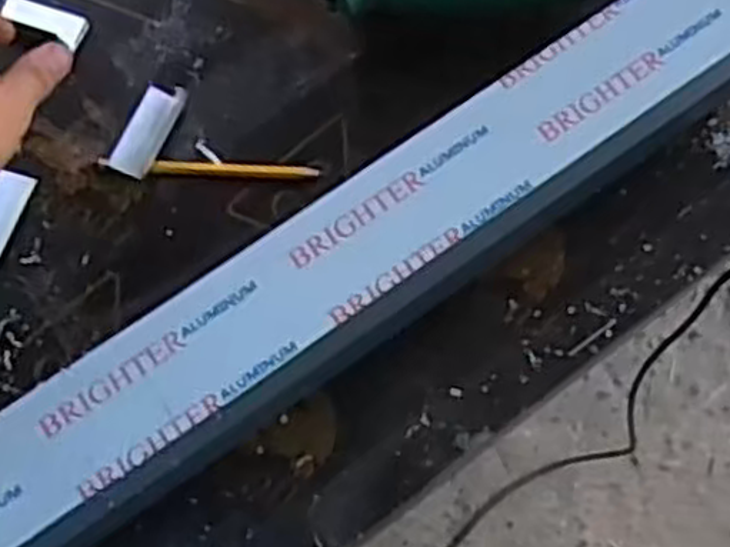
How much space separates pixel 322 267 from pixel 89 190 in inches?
7.24

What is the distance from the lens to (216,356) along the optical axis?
1.750ft

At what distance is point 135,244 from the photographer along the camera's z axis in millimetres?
624

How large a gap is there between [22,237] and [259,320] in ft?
0.616

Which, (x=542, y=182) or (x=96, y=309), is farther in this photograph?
(x=96, y=309)

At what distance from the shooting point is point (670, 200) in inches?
23.75

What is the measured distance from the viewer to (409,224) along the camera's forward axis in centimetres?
54.0

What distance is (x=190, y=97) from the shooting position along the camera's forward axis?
2.131 feet

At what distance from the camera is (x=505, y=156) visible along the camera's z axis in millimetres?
545

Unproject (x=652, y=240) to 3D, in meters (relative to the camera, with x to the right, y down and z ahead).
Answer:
(0.172, -0.020, 0.595)

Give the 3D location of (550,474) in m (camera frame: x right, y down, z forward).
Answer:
(0.240, 0.259, 1.312)

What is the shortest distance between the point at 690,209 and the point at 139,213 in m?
0.337

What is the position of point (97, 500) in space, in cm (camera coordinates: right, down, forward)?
(-13.1, 11.1, 51.9)

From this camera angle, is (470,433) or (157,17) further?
(157,17)

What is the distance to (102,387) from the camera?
0.533 m

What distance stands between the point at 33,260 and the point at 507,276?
0.942 ft

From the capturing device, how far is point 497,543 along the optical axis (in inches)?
51.21

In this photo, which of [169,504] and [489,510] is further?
[489,510]

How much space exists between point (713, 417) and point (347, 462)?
868 millimetres

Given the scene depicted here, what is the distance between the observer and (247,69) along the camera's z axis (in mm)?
650

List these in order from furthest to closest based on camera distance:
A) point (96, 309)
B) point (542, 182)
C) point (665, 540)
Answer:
point (665, 540) > point (96, 309) > point (542, 182)

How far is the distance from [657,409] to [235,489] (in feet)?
2.863

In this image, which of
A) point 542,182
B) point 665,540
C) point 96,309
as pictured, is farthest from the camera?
point 665,540
